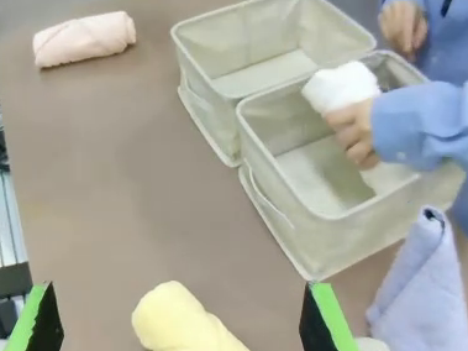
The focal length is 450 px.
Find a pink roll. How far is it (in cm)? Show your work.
Location: (103, 35)
Edge pixels: (33, 48), (135, 29)
Size in pixels = √((135 − 33)² + (48 − 29)²) = 104 px
Actual size ≈ 22.0 cm
Depth = focal length × actual size / size in pixels = 450 × 22.0 / 104 = 95.2 cm
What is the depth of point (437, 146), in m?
0.42
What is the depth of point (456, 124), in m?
0.41
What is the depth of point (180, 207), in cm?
66.0
